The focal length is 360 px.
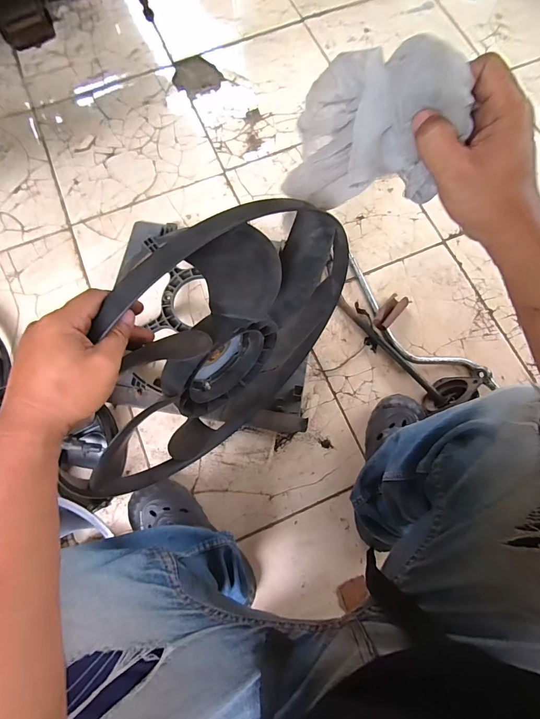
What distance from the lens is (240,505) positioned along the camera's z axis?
2.319 ft

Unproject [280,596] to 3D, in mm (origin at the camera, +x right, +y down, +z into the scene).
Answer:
(19, 426, 649)

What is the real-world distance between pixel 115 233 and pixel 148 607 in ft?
2.61

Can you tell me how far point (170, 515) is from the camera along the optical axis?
25.47 inches

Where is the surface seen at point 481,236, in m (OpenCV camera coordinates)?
(0.161, -0.094, 0.274)

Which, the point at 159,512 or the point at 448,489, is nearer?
the point at 448,489

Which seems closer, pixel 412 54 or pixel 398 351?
pixel 412 54

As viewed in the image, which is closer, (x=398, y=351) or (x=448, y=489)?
(x=448, y=489)

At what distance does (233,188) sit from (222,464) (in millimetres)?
656

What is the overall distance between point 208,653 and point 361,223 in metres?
0.85

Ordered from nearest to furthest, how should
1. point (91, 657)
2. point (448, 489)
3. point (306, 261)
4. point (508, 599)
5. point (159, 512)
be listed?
point (91, 657) → point (508, 599) → point (448, 489) → point (306, 261) → point (159, 512)

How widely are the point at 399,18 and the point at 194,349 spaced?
119.0 cm

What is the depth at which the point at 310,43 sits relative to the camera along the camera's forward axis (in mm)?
957

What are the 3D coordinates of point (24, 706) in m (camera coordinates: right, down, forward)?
(-0.143, 0.201, 0.209)

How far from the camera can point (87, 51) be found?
3.128ft

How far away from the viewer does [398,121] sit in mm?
269

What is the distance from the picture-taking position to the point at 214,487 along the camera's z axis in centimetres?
71.6

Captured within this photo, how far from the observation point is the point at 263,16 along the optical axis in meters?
0.97

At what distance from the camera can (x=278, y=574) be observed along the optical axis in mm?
662

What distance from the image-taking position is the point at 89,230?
851 mm

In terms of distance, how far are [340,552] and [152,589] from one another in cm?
46.3

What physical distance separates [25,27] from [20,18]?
0.055ft

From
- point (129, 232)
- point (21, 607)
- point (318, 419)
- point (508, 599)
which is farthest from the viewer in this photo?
point (129, 232)
